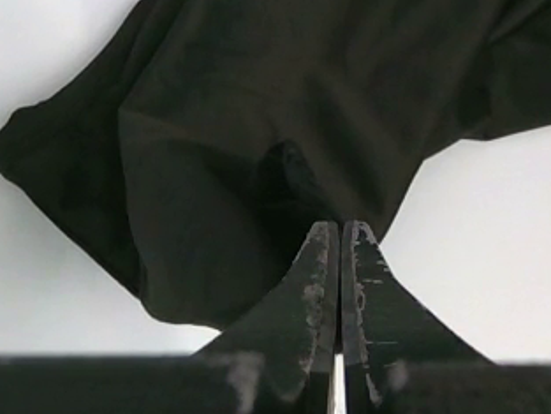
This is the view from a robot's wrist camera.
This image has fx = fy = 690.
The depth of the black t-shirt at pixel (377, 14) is 38.3 cm.
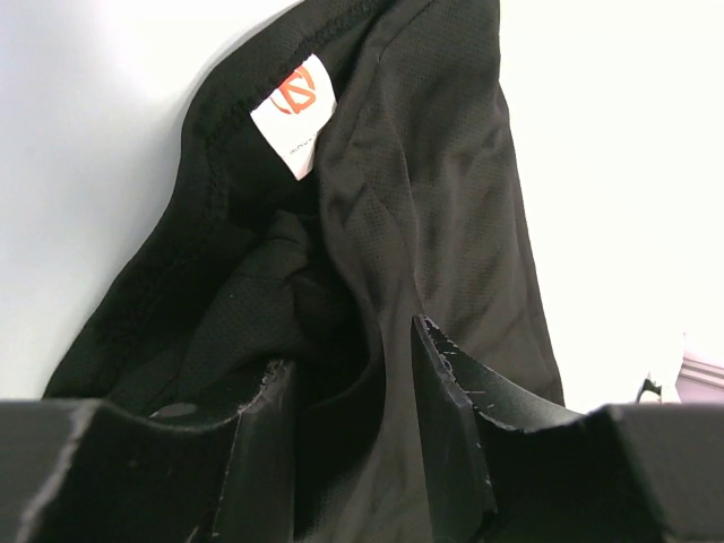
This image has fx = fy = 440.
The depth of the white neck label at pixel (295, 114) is 13.5 cm.
